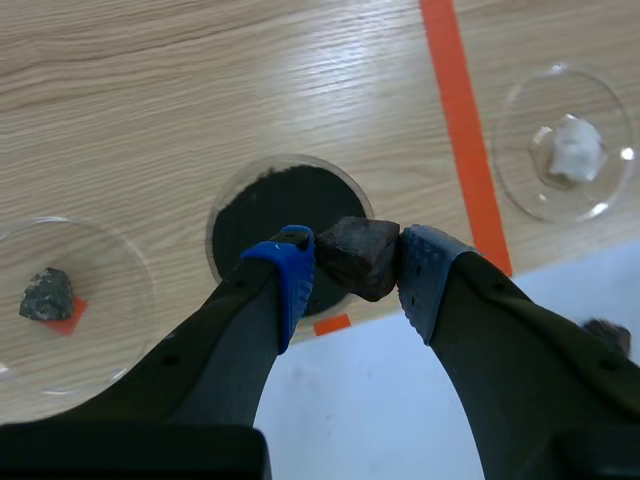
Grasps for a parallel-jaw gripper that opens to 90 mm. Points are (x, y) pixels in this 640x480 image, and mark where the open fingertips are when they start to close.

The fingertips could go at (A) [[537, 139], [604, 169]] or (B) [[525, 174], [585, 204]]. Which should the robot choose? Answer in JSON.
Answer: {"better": "A", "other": "misses"}

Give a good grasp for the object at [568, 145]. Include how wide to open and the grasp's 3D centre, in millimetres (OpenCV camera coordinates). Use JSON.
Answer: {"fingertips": [[532, 144], [606, 153]], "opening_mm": 49, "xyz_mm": [147, -59, 232]}

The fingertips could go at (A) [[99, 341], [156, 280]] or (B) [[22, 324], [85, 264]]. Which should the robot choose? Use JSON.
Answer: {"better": "B", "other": "misses"}

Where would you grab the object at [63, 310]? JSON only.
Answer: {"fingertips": [[46, 245], [74, 337]]}

